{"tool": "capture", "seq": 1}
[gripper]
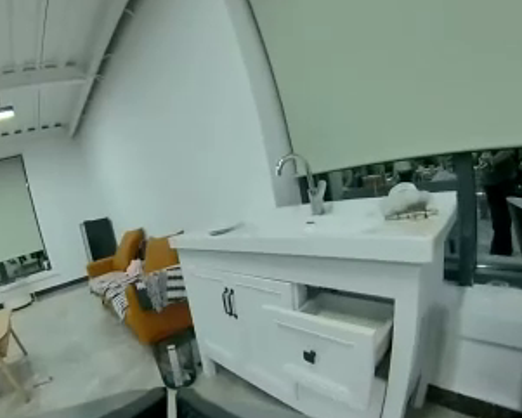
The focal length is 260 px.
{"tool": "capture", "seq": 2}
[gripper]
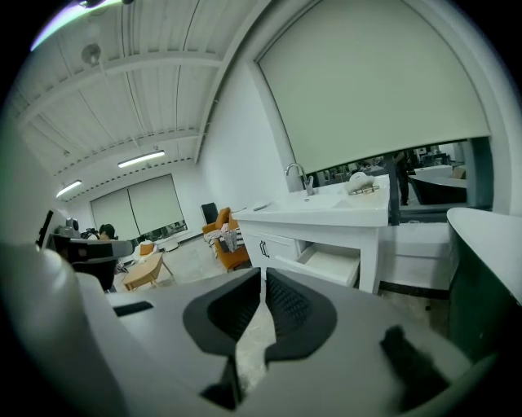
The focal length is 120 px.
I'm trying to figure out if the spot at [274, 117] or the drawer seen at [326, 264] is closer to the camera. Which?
drawer seen at [326, 264]

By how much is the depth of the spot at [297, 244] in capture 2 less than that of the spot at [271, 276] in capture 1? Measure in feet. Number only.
0.8

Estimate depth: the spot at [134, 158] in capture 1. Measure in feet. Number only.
8.0

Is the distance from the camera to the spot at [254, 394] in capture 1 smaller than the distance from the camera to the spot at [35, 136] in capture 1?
Yes.

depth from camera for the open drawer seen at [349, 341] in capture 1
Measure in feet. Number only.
1.7

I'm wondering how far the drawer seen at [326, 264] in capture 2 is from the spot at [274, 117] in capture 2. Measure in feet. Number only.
4.3

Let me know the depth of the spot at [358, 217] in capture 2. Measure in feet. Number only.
0.9

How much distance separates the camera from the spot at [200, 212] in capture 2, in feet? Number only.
14.0

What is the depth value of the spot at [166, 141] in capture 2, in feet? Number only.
7.4

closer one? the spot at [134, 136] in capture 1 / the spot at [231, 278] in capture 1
spot at [231, 278] in capture 1

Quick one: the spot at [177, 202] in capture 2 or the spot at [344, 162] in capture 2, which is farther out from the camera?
spot at [177, 202] in capture 2

